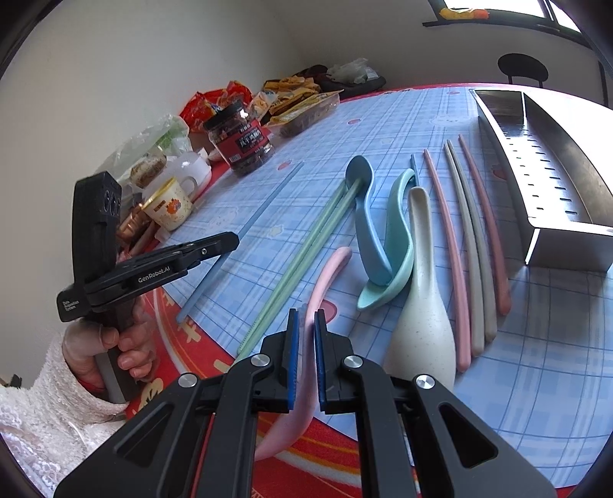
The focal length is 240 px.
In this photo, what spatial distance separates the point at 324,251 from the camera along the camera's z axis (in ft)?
0.638

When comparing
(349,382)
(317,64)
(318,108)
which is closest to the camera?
(349,382)

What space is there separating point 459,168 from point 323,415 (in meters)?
0.227

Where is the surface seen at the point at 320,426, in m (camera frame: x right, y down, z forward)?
(0.008, 0.093, 0.104)

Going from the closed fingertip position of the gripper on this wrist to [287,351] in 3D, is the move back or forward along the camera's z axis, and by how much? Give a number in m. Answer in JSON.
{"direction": "back", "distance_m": 0.043}

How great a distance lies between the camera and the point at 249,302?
19.4cm

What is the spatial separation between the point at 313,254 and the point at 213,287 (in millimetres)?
116

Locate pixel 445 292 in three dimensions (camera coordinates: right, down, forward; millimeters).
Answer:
(84, 23, 121)

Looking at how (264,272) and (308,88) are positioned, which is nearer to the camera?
(264,272)

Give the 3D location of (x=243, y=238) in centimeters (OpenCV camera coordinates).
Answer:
(-7.2, -1.9, 27.2)

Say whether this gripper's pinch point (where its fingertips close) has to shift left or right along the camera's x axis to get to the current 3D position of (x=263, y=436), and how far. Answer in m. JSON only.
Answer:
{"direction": "left", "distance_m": 0.026}

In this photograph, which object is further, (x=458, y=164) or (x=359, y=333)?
(x=458, y=164)

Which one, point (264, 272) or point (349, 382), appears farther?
point (264, 272)

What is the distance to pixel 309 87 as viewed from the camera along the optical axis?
2.816ft

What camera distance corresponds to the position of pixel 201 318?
0.694 feet

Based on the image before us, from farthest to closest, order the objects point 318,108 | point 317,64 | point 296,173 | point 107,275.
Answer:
1. point 317,64
2. point 318,108
3. point 296,173
4. point 107,275

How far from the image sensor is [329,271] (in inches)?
6.33

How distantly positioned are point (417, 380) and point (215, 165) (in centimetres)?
75.2

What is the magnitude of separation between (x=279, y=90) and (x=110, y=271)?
1109 millimetres

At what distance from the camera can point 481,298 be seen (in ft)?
0.331

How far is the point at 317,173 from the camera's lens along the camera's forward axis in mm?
298

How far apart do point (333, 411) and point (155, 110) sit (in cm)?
97.7

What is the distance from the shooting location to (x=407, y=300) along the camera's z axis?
0.381 feet

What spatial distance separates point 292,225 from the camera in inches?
9.50

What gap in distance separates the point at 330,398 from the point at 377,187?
200 mm

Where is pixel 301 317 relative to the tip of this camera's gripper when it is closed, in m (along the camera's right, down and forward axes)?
(-0.004, 0.007, 0.031)

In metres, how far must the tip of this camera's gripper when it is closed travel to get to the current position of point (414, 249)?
0.077
